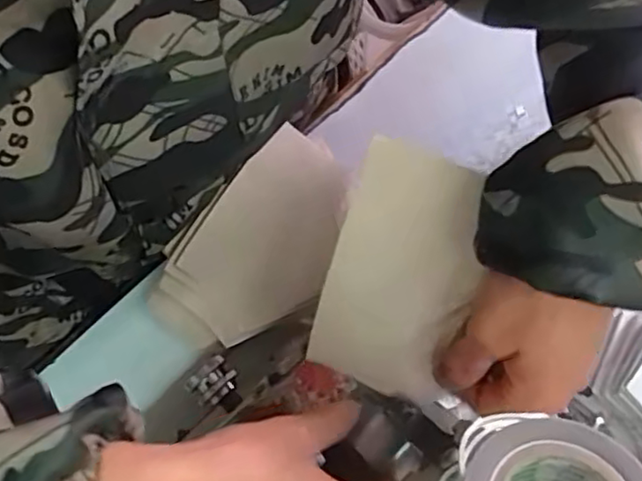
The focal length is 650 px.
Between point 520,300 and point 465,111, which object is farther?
point 465,111

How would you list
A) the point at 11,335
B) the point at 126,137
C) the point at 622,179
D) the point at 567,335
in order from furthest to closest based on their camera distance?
the point at 11,335 → the point at 126,137 → the point at 567,335 → the point at 622,179

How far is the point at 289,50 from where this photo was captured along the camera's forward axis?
38.4cm

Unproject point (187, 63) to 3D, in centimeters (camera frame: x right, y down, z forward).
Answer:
(-6.8, -9.1, 33.5)

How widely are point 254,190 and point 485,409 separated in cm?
22.7

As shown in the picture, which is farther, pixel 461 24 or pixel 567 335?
pixel 461 24

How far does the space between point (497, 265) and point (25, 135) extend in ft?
0.706

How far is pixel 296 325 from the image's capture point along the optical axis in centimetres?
50.6

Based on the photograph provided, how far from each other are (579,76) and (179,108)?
204 mm

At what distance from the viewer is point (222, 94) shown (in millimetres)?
367

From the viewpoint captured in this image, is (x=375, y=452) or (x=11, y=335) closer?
(x=375, y=452)

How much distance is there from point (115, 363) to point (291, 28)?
30.8 centimetres

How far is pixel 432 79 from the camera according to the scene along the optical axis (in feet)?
1.901

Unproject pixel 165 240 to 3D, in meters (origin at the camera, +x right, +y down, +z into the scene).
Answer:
(-0.111, 0.000, 0.469)

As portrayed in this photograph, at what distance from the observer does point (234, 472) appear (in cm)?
27.8

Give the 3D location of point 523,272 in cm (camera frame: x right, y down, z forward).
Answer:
(8.9, 1.4, 28.6)

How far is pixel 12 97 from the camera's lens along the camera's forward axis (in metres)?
0.263

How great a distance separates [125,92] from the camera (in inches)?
12.84

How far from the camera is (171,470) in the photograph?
0.884 feet

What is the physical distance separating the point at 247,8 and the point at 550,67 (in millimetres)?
154

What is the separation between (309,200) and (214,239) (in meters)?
0.073

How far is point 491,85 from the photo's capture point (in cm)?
57.3

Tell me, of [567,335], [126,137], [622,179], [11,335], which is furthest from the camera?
[11,335]
